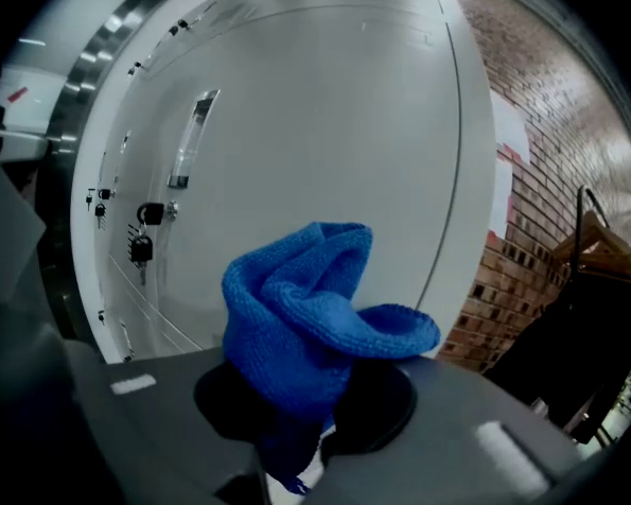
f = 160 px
### For this image, determine the depth of the pale door at (318, 121).
about 89 millimeters

### I'd like the distance from the camera to the surface at (297, 237).
about 81 millimeters

### Find the depth of the cloth at (302, 311).
about 54 millimeters

### Which is the more faraway one, the surface at (175, 335) or the surface at (433, 229)?
the surface at (175, 335)

### What depth would a depth sensor at the camera report for the surface at (453, 301)?
about 84 millimeters

### how far away is the surface at (199, 248) from the camera in this shot
about 123 millimeters

